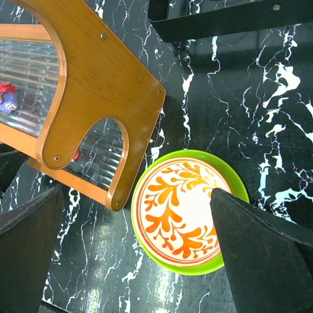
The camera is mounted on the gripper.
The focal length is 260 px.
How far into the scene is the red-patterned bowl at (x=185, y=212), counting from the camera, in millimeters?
315 mm
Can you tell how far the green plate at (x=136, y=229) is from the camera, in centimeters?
29.5 cm
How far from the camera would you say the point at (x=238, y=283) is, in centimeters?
10.9 cm
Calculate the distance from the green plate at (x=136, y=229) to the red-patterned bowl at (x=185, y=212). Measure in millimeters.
64 mm
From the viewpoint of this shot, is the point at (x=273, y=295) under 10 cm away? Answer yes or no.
yes
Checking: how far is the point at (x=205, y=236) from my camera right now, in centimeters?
29.3 cm
